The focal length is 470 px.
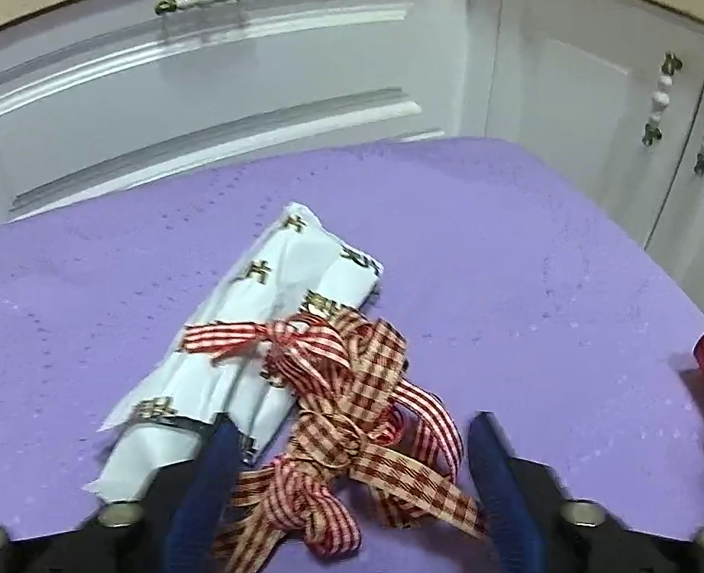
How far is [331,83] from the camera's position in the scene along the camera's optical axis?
630 mm

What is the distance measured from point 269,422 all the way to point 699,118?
532 mm

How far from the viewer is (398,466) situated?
0.389 feet

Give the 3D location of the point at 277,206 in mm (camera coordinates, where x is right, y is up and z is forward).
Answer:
(-38, 41, 240)

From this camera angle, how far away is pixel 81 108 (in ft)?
1.557

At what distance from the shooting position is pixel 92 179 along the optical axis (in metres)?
0.537

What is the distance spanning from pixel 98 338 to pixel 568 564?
18.7 cm

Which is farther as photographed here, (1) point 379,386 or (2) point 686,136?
(2) point 686,136

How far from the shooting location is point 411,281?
0.653ft

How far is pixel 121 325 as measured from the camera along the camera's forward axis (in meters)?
0.184

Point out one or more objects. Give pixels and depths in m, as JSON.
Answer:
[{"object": "white printed wrapper", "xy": [221, 379], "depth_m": 0.124}]

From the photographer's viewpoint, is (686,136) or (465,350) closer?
(465,350)

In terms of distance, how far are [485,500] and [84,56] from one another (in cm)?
58.1

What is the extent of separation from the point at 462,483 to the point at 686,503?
83mm

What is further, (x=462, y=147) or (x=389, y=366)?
(x=462, y=147)

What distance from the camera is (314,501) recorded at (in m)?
0.116

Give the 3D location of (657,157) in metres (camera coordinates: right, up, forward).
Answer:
(0.367, 0.159, 0.468)

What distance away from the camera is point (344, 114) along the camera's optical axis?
0.676 metres
